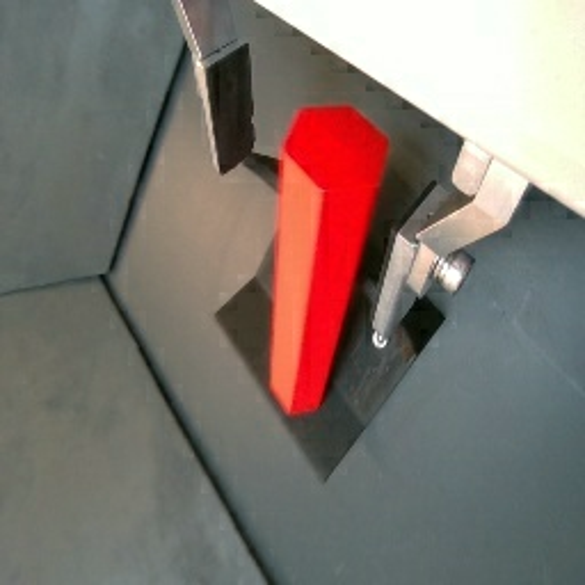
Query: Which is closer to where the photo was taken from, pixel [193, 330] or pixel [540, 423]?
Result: pixel [540, 423]
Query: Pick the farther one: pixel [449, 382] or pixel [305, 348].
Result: pixel [449, 382]
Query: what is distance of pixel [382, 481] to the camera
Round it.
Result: 25 cm
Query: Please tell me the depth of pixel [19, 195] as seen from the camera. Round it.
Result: 35 cm
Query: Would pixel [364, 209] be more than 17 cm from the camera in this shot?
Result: no
